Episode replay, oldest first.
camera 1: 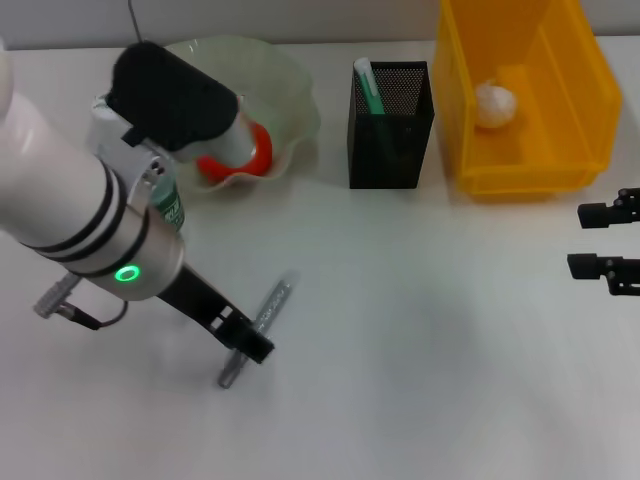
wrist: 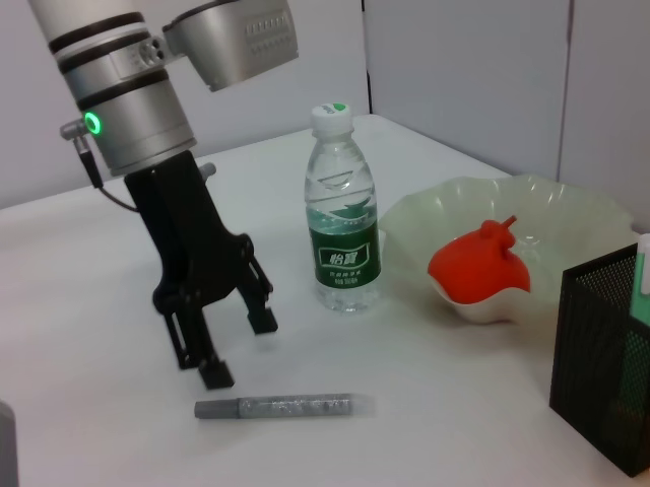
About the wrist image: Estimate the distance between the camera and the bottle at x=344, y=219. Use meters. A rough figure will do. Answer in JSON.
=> {"estimate_m": 0.49}
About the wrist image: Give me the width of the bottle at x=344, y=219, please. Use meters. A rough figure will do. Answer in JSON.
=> {"estimate_m": 0.06}
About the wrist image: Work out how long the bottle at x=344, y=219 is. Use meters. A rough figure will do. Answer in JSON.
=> {"estimate_m": 0.18}
